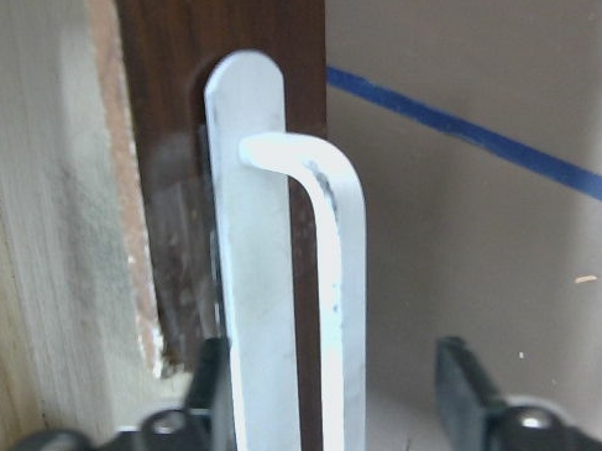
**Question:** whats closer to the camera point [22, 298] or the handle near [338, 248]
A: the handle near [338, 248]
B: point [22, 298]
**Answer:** A

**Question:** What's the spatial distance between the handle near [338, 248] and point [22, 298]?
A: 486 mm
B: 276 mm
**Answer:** B

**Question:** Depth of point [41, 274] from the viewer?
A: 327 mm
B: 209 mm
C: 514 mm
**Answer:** A

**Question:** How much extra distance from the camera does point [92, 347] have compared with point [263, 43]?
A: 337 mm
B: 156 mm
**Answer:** B

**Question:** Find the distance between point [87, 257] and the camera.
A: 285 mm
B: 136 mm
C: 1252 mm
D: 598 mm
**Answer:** A

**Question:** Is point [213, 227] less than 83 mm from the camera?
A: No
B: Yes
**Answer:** A

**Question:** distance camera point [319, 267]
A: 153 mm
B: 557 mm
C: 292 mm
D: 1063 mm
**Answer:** A

